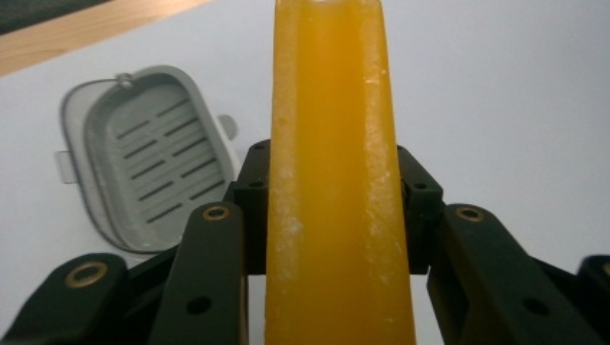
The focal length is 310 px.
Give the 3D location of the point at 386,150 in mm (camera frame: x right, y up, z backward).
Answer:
(20, 6, -77)

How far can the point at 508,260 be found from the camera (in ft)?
0.199

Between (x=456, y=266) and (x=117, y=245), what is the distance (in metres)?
0.182

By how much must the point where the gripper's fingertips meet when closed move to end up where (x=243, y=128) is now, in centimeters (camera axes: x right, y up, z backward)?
(-5.5, 3.2, -14.9)

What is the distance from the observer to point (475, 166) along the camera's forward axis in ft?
0.881

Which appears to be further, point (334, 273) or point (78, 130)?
point (78, 130)

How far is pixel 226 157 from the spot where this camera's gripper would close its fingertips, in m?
0.099

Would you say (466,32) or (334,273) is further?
(466,32)

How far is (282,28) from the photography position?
3.41 inches

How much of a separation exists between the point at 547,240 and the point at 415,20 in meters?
0.238

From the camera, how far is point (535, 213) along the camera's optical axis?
0.260 metres

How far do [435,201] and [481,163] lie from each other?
224 mm

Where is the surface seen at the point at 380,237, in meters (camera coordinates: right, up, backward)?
(0.017, -0.015, -0.071)

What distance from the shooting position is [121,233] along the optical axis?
187 mm

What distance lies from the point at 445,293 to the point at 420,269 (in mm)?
12

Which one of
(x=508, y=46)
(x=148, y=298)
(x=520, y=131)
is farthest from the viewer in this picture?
(x=508, y=46)

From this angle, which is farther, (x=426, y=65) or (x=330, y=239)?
(x=426, y=65)

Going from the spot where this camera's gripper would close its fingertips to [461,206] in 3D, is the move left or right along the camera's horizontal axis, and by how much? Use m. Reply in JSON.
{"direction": "right", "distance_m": 0.035}

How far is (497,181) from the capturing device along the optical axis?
265mm

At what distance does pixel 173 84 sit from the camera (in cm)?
21.4

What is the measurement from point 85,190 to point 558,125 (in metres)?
0.386

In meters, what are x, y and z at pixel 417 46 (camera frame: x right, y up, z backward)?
(0.111, 0.125, -0.308)

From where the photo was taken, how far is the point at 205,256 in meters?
0.063

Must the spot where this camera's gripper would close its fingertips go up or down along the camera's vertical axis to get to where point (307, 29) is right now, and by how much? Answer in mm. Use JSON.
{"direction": "up", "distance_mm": 35}

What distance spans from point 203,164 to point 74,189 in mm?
107

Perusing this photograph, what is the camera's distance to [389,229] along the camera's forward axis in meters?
0.072

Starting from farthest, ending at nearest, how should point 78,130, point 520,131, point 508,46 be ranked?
point 508,46 > point 520,131 > point 78,130
